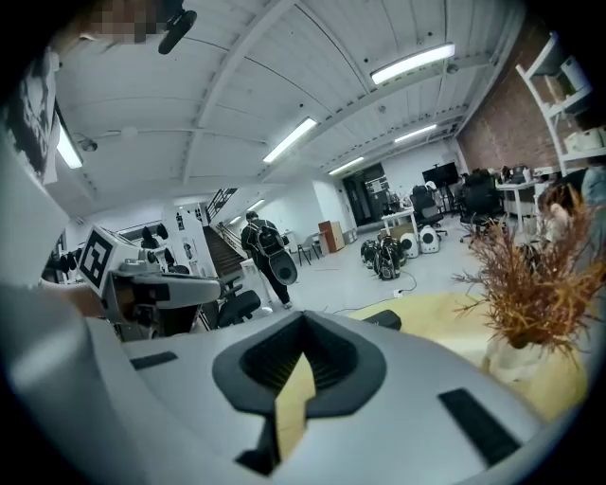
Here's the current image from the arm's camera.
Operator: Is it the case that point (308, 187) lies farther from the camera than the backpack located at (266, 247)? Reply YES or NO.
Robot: YES.
